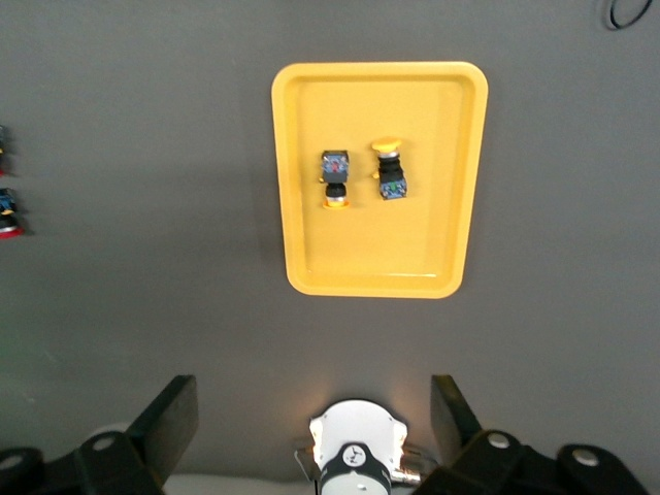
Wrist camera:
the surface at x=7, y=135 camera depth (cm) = 58.7
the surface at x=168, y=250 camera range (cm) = 65.1
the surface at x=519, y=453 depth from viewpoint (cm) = 9.9
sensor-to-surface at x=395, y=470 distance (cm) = 75.8
